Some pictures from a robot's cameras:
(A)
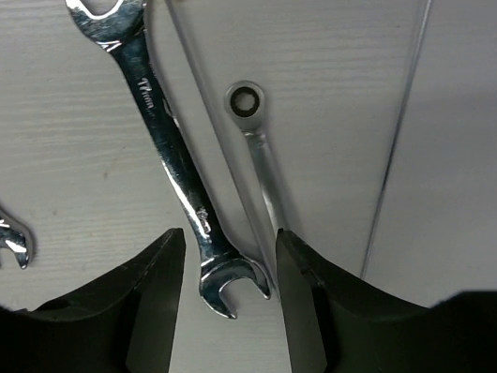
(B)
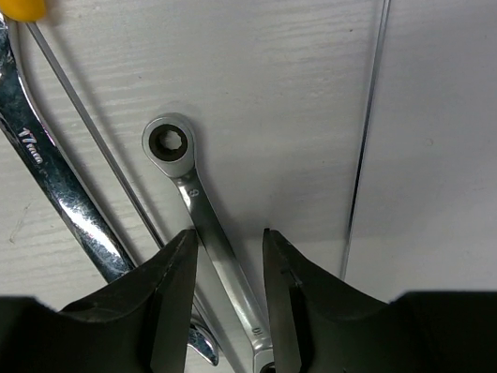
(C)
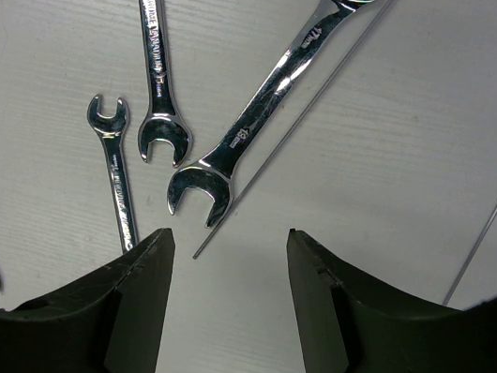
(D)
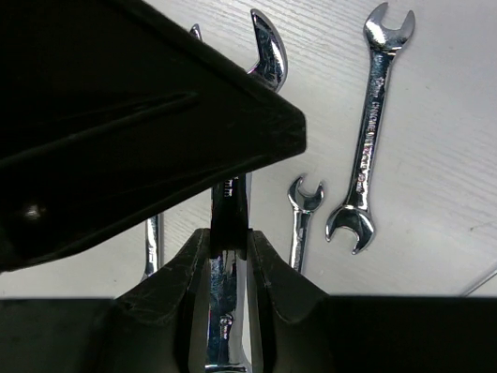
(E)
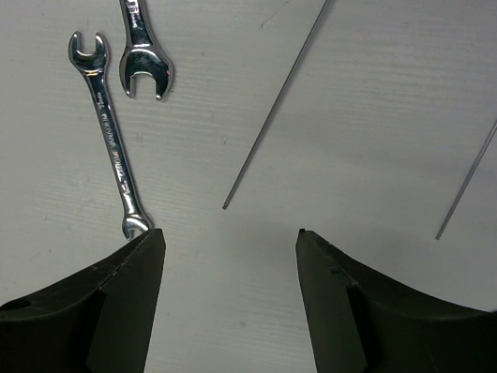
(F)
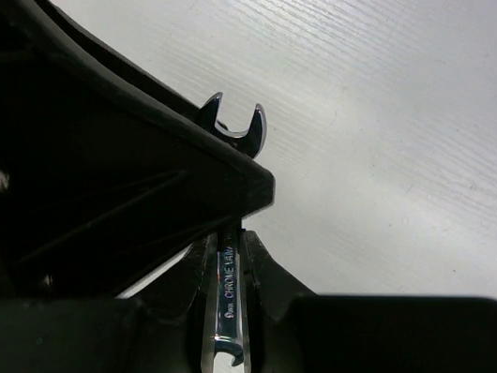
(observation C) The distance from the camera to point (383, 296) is 8 centimetres.
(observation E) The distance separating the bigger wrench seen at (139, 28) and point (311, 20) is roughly 9 centimetres.
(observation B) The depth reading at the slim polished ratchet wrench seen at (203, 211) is 14 centimetres.
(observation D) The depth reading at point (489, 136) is 22 centimetres.
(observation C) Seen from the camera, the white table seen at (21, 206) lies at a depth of 22 centimetres.
